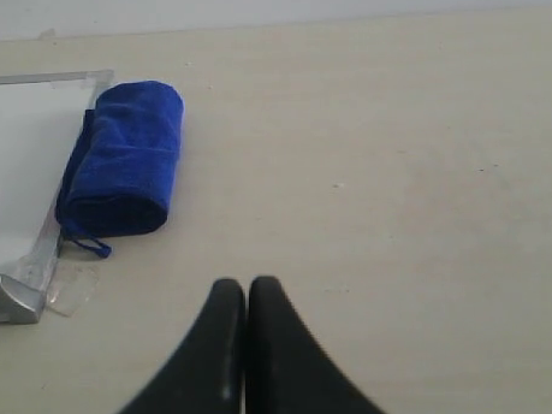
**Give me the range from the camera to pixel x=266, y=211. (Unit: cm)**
40.8cm, roughly.

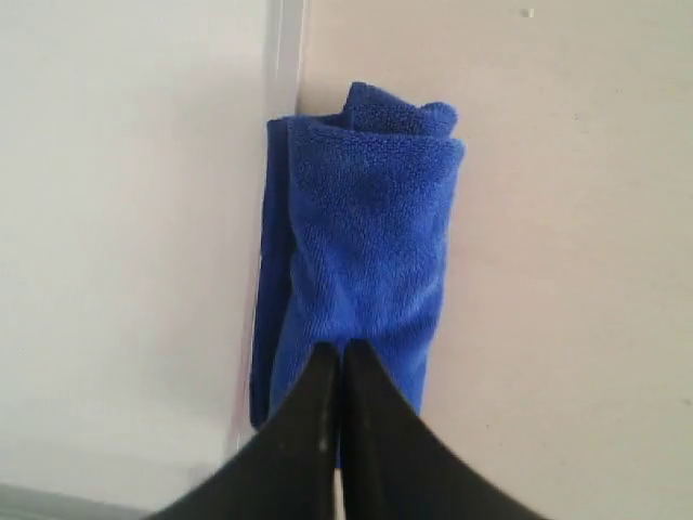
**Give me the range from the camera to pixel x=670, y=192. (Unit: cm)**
22.9cm, roughly.

